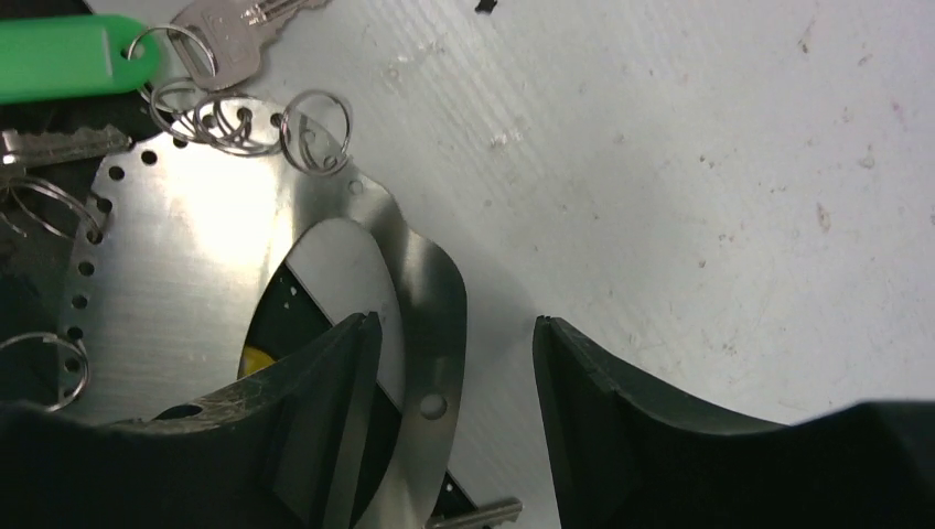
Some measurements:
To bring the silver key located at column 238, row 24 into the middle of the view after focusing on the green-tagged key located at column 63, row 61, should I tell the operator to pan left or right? right
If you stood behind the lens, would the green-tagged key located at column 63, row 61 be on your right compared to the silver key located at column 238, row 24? no
